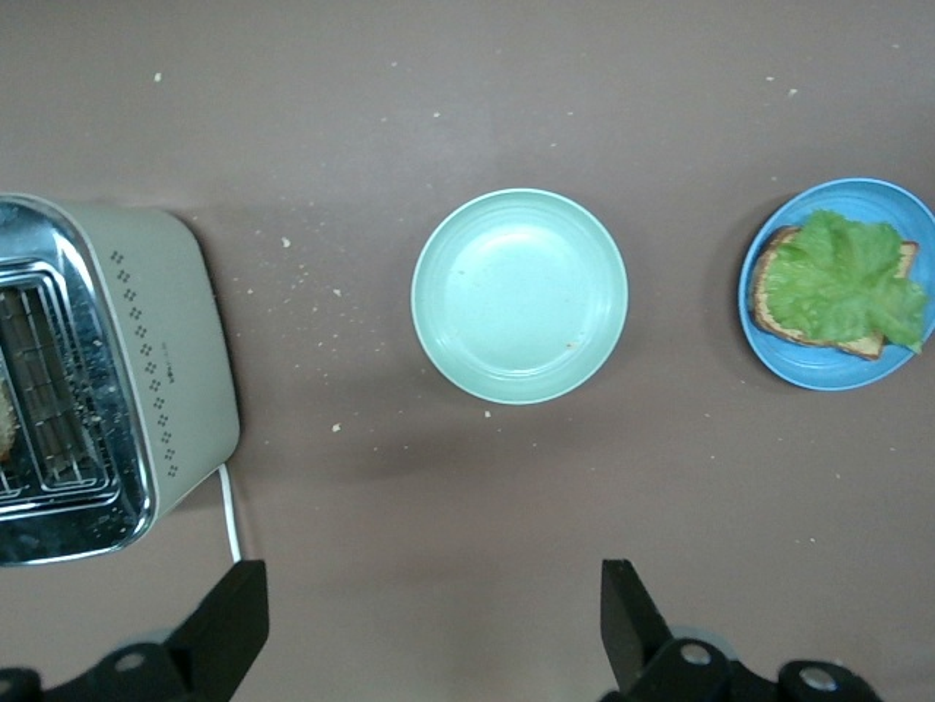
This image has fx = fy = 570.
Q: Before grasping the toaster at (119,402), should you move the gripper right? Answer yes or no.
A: No
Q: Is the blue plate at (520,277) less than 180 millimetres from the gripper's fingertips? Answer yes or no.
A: No
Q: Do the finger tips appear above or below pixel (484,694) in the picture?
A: Above
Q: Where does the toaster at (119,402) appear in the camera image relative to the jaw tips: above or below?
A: Above
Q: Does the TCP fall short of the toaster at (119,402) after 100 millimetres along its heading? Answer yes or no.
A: Yes
